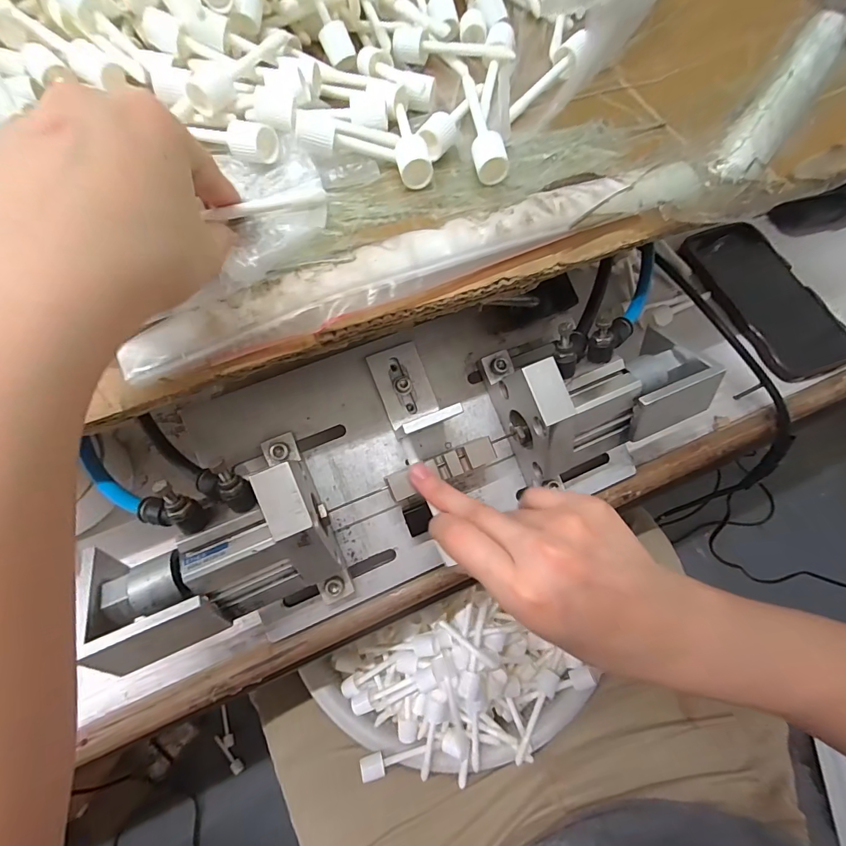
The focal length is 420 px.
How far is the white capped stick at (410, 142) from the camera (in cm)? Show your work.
Edges: (397, 104), (423, 188)
Physical size ≈ 5.1 cm
Size in pixels = sqrt((423 - 397)^2 + (188 - 104)^2) = 88 px
Depth = focal length * physical size / size in pixels = 420 * 5.1 / 88 = 24.3 cm
